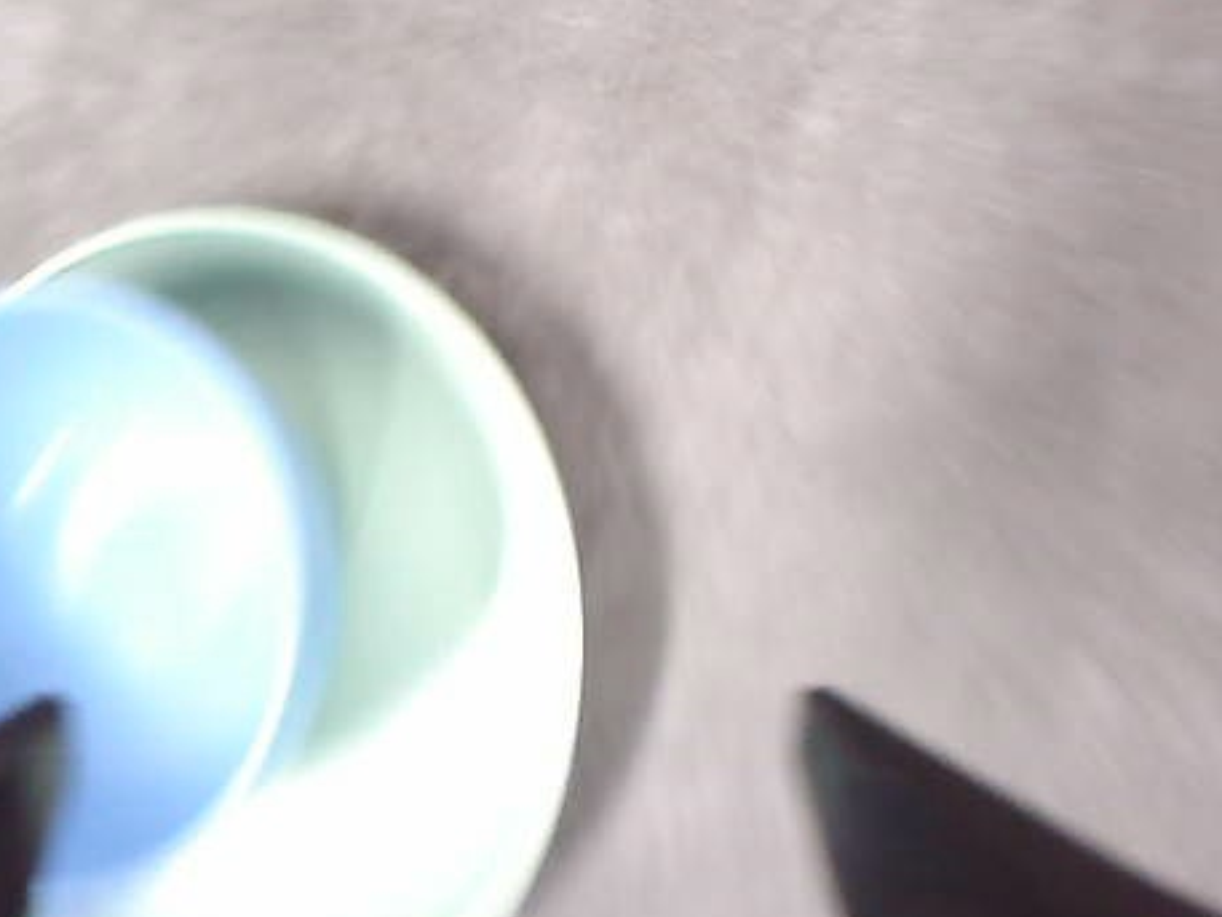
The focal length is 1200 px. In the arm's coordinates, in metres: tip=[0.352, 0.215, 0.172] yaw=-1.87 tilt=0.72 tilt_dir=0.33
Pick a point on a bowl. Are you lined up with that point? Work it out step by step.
Bowl: pixel (49, 536)
Spot straight below the gripper: (748, 704)
Offset right in the image ≈ -0.163 m
Offset up in the image ≈ 0.038 m
Image right, in the arm's axes = (cos(yaw), sin(yaw)) = (cos(-1.87), sin(-1.87)) = (-0.295, -0.956)
Image up, in the arm's axes = (-sin(yaw), cos(yaw)) = (0.956, -0.295)
Move = offset right × image right + offset up × image up = -0.163 × (-0.295, -0.956) + 0.038 × (0.956, -0.295) = (0.084, 0.145) m
Goal = tip + move = (0.352, 0.215) + (0.084, 0.145) = (0.436, 0.360) m
Length of the move = √(0.084² + 0.145²) = 0.168 m
Lined up (within 0.02 m)? 0.168 ≥ 0.02, so no
